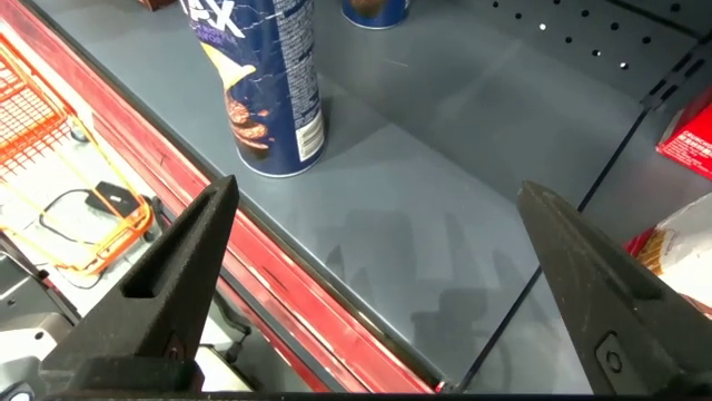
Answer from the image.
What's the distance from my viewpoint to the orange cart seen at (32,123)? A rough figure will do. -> 104 centimeters
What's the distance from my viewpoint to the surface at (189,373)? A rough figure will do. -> 6 centimeters
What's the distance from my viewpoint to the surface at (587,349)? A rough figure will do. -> 8 centimeters
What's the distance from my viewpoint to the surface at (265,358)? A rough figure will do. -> 100 centimeters
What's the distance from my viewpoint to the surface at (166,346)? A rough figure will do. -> 7 centimeters
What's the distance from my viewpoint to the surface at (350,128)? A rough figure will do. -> 28 centimeters
